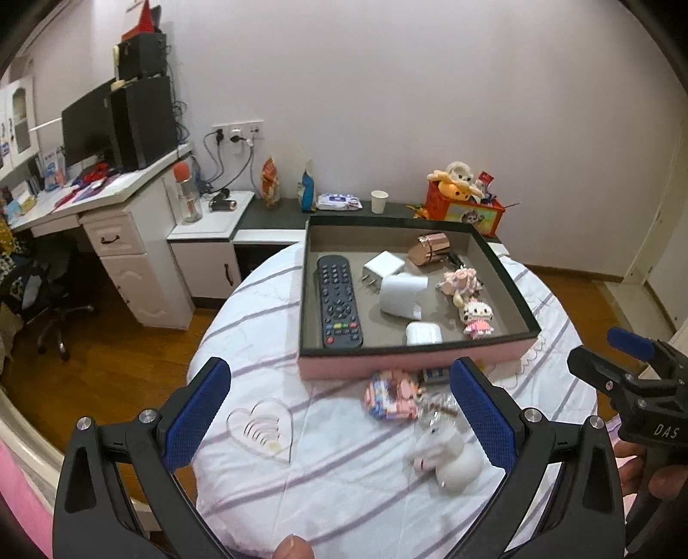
(1) Not the pixel distance, the real one: how far is the round counter near [258, 344] from the white rounded figurine near [452, 460]?
Solution: ~235 mm
(2) i need the depth for the shallow black-rimmed pink tray near [413, 365]
Solution: ~255 mm
(3) camera to the point at [206, 473] distance pls
Solution: ~183 mm
(4) Of the two, the pink block toy near [389, 397] and the round counter near [258, 344], which one is farther back?
Solution: The round counter
(5) For my depth test, please say which of the white rounded figurine near [452, 460] and the point at [423, 377] is the farther object.
Solution: The point at [423, 377]
(6) How far away does the point at [493, 359] sit from the point where this was shot?
Solution: ~268 mm
(7) Does the point at [285, 159] lie beyond 480 mm of the camera? Answer yes or no.
Solution: Yes
(8) For the log: distance between the shallow black-rimmed pink tray near [413, 365] and the pink block toy near [389, 397]?
Solution: ~43 mm
